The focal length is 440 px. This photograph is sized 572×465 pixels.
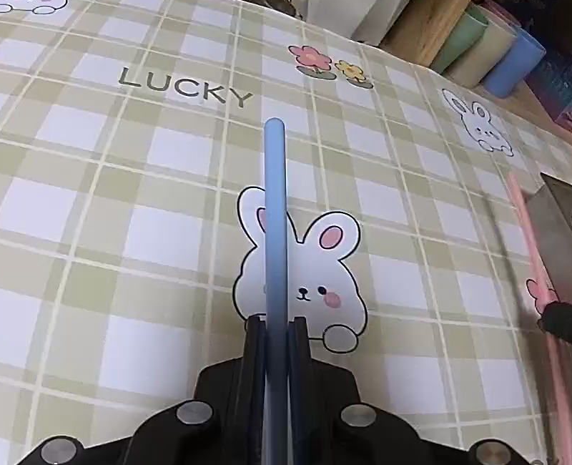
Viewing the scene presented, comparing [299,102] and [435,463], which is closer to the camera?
[435,463]

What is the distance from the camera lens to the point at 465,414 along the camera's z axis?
0.206 meters

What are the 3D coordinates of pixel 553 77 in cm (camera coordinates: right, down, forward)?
(48.5, -27.3, 65.4)

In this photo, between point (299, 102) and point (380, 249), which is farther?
point (299, 102)

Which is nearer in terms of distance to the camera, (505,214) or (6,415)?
(6,415)

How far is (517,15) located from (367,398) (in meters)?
0.782

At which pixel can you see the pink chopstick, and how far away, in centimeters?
(528,227), 33.9 centimeters

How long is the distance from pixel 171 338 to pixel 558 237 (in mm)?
298

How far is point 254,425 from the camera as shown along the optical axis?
81 mm

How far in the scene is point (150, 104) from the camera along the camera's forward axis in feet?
0.846

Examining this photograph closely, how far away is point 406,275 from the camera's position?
0.823 feet

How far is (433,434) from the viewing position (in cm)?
19.3

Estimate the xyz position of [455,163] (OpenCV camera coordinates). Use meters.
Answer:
(0.145, -0.058, 0.354)

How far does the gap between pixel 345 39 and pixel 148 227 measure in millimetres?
325

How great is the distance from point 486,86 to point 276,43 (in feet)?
1.242

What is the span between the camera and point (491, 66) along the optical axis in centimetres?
53.5

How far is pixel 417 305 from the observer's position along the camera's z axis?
24.0cm

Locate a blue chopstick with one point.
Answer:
(274, 205)

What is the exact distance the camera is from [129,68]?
0.895ft
